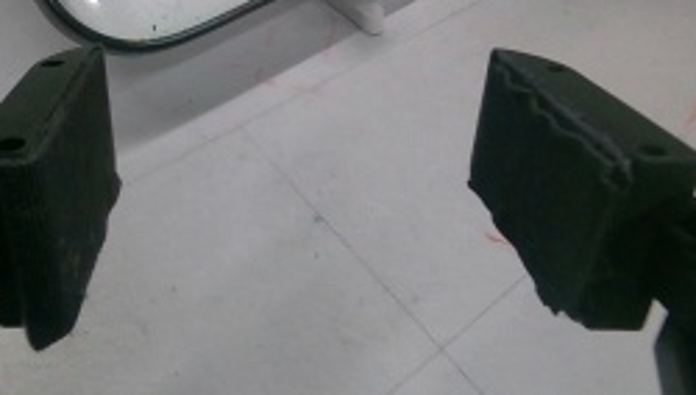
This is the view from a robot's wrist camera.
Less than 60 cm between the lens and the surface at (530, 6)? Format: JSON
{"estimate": true}
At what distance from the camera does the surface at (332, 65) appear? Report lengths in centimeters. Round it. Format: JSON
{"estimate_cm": 23}
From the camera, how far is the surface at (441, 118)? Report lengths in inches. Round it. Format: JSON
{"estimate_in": 9}
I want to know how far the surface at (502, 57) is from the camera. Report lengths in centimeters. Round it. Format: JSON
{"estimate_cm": 11}
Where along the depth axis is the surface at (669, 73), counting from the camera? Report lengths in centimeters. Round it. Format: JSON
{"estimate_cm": 26}
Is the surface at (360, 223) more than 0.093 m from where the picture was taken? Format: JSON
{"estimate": true}
